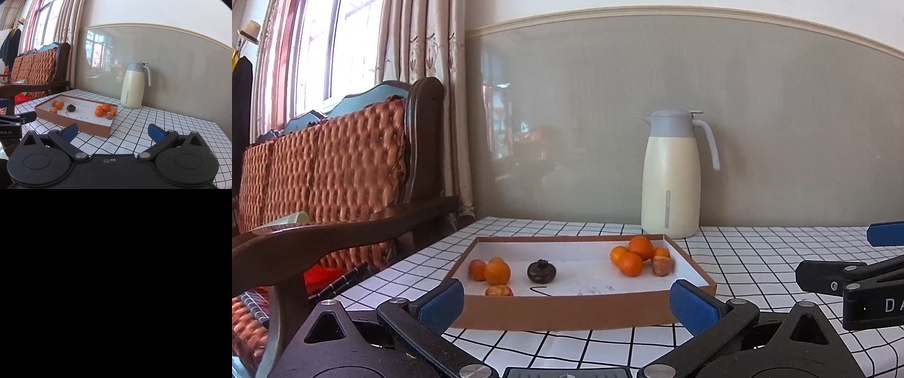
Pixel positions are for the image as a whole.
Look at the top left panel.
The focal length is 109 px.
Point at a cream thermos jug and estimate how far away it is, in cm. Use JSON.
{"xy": [132, 86], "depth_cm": 60.2}
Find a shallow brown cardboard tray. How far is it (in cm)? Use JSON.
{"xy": [81, 123], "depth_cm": 34.8}
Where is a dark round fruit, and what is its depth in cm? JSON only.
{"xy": [71, 108], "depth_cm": 48.2}
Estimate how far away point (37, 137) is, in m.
0.066
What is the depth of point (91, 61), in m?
0.852
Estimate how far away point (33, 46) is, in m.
1.512
